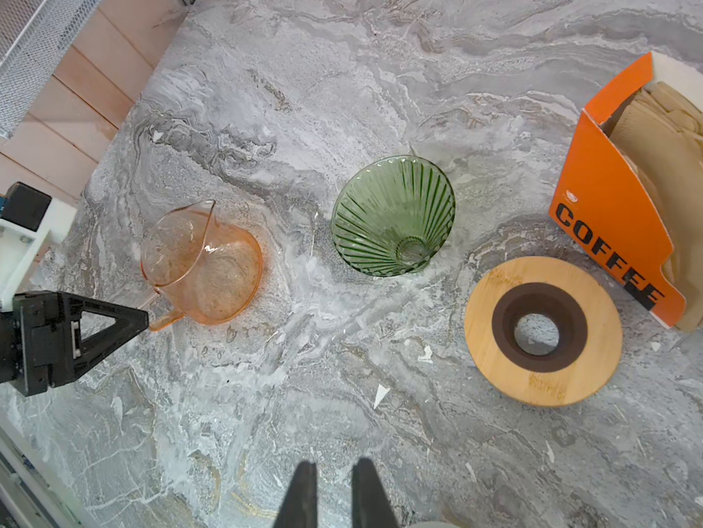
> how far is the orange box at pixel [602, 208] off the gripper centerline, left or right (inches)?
From here, 7.1 inches right.
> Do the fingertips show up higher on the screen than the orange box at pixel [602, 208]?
No.
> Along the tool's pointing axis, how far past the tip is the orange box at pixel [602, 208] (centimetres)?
Roughly 18.3 centimetres ahead of the tips.
